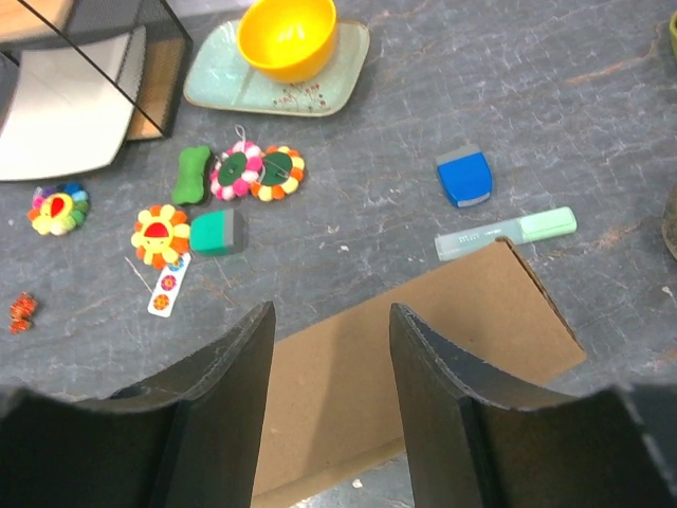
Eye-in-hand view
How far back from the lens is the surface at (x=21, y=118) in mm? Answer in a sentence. The estimated depth of the surface at (x=21, y=118) from the camera is 551 mm.
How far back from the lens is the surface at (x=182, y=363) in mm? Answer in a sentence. The estimated depth of the surface at (x=182, y=363) from the camera is 92 mm.
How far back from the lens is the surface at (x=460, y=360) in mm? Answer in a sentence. The estimated depth of the surface at (x=460, y=360) from the camera is 92 mm.
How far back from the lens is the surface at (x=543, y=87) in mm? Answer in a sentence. The estimated depth of the surface at (x=543, y=87) from the camera is 411 mm.
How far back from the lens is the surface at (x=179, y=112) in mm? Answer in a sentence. The estimated depth of the surface at (x=179, y=112) from the camera is 524 mm.
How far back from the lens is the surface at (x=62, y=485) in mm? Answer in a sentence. The estimated depth of the surface at (x=62, y=485) from the camera is 40 mm.
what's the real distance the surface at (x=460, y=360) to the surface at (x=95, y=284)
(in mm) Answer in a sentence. The surface at (x=460, y=360) and the surface at (x=95, y=284) are 476 mm apart.
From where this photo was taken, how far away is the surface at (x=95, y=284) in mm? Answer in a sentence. The surface at (x=95, y=284) sits 462 mm from the camera.
